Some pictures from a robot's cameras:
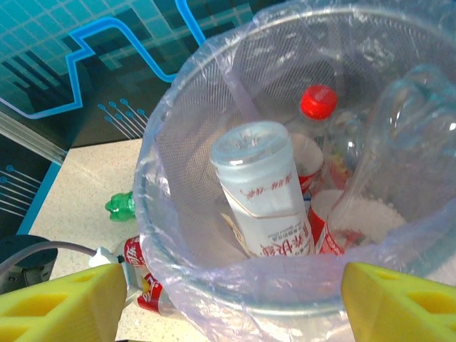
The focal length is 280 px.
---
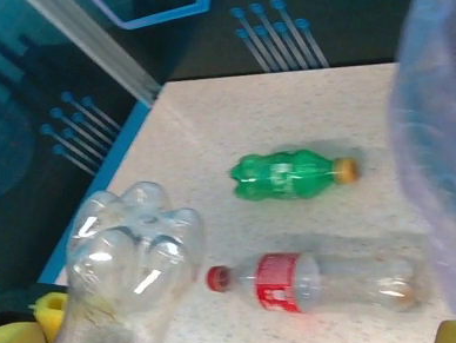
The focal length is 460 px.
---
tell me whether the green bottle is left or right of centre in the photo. right
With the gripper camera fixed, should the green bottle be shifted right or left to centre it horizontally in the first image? right
